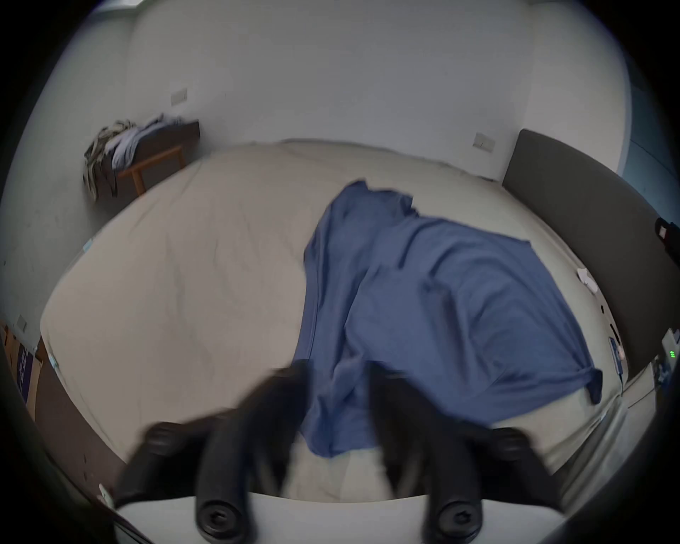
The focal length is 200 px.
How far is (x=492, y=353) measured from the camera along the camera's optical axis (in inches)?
8.52

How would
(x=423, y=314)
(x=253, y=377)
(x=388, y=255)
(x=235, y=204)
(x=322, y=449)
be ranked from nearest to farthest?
(x=322, y=449), (x=253, y=377), (x=423, y=314), (x=388, y=255), (x=235, y=204)

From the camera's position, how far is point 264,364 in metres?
0.203

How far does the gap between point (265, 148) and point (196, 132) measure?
0.676 metres

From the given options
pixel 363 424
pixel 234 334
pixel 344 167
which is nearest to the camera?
pixel 363 424

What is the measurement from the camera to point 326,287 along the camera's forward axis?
283mm

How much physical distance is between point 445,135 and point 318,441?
1.507 m

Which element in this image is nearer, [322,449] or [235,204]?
[322,449]

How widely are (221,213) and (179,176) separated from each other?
562 millimetres

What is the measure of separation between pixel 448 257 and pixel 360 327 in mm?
240

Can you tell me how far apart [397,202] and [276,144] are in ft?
3.207

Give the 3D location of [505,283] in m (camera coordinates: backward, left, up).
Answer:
(-0.310, -0.326, -0.019)

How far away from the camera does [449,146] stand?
102.7 cm

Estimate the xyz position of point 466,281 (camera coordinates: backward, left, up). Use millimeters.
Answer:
(-309, -220, -15)

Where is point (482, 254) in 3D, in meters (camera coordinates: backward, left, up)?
(-0.377, -0.317, 0.043)

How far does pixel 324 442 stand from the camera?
14.2 cm

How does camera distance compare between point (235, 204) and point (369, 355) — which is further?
point (235, 204)

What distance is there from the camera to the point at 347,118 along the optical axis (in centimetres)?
98.9

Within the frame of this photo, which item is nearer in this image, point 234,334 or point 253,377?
point 253,377

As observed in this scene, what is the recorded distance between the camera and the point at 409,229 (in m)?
0.398

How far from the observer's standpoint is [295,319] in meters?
0.249

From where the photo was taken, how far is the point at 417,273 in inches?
11.95

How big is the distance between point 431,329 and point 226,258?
1.106 ft
